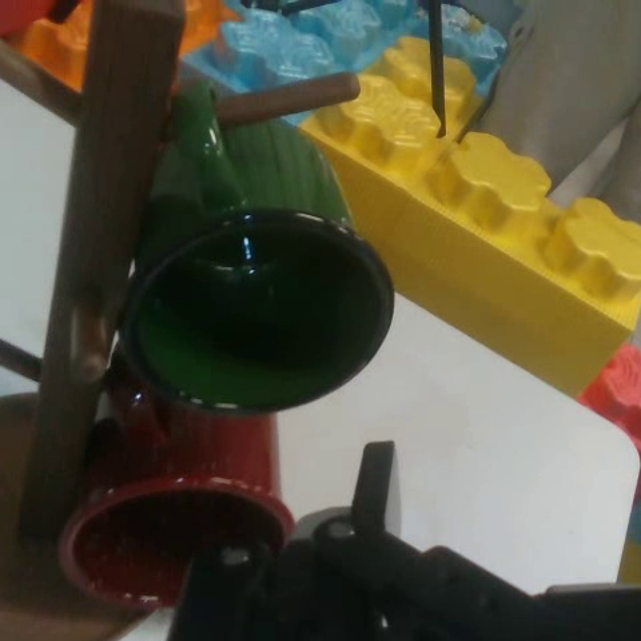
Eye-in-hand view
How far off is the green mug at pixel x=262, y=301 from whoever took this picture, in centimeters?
about 33.0 centimeters

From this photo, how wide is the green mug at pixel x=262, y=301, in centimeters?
about 8.4 centimeters

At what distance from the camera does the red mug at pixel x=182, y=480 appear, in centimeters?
about 32.4 centimeters

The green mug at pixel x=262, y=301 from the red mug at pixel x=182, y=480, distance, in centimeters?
about 7.8 centimeters

